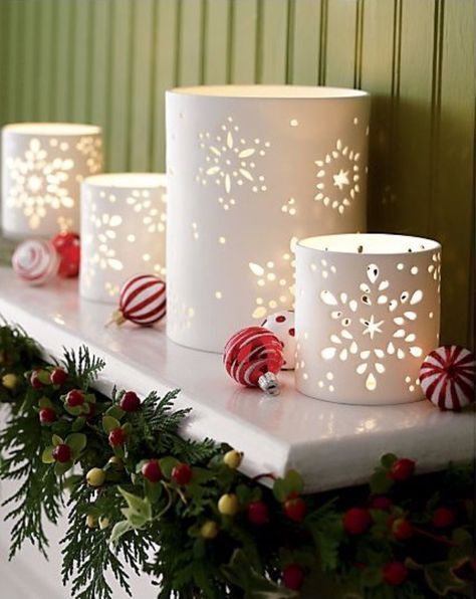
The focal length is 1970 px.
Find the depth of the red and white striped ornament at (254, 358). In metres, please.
About 1.31 meters from the camera.
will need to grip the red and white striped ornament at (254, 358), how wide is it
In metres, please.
About 0.04 meters, judging by the image.
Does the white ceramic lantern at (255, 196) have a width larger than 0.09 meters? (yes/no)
Yes.
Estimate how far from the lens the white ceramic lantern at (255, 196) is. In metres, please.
I'd say 1.37 meters.
